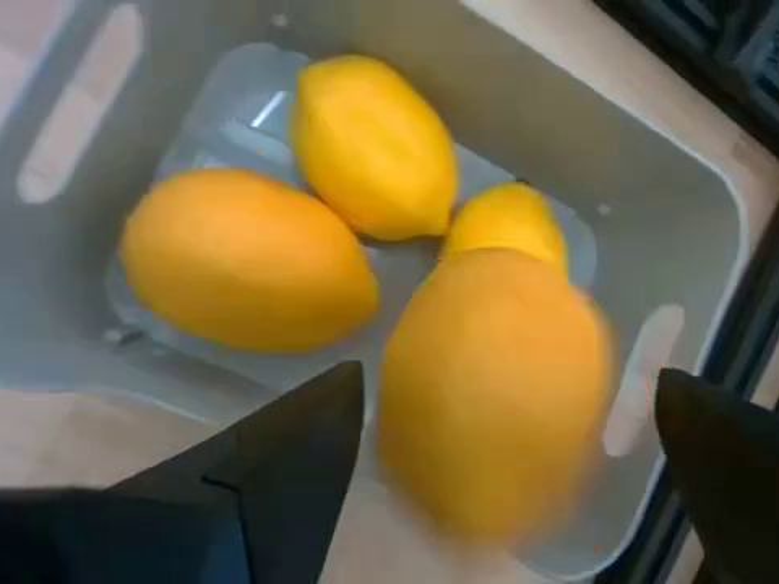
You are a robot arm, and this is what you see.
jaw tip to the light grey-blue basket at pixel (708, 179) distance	112 mm.
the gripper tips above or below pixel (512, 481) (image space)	Above.
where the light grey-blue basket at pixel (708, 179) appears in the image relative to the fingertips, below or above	Above.
